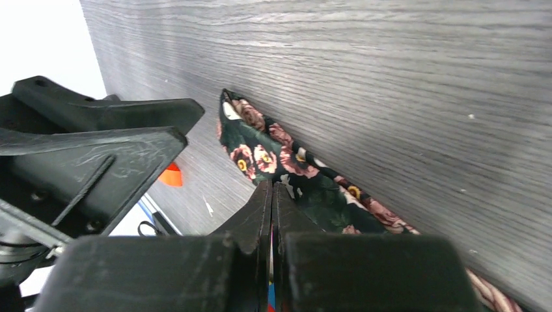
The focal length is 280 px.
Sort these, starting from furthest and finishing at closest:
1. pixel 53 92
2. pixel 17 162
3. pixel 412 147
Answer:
pixel 53 92
pixel 17 162
pixel 412 147

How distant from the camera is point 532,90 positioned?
0.074 m

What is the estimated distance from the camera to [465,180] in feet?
0.307

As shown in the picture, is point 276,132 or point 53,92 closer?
point 276,132

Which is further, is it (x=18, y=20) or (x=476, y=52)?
(x=18, y=20)

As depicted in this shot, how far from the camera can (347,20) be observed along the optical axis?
0.106 metres

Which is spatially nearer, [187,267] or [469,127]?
[187,267]

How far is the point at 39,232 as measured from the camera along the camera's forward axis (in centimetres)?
14.4

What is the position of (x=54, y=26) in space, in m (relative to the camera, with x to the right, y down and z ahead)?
(-0.361, -0.211, 0.450)

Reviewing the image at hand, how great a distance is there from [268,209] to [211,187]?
0.167 meters

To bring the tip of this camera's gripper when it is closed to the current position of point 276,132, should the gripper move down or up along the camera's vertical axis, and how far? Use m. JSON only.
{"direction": "up", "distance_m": 0.030}

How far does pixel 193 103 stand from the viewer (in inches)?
7.04

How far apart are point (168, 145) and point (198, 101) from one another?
8.9cm

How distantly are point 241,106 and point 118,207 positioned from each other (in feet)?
0.294

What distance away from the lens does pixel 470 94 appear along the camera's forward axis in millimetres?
84

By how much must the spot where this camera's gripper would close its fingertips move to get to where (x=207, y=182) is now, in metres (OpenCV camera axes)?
(-0.062, 0.007, 0.113)

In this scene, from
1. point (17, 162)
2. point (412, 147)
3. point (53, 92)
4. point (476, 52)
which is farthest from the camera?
point (53, 92)

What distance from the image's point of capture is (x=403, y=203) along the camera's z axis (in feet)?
0.375

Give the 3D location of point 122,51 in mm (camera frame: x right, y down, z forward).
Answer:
(-182, -124, 326)

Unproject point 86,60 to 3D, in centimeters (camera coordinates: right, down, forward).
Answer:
(-34.0, -17.2, 49.6)

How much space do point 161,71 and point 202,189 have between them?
4.65 inches

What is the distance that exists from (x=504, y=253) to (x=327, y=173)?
70 millimetres

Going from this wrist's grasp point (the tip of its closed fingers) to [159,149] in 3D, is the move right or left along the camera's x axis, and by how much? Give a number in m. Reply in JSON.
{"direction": "left", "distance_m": 0.057}

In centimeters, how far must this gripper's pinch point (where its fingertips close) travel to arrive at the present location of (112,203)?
8.9

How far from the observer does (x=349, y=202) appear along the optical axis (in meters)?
0.124

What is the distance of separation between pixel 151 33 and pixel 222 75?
0.369ft

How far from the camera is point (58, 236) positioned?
0.146 meters
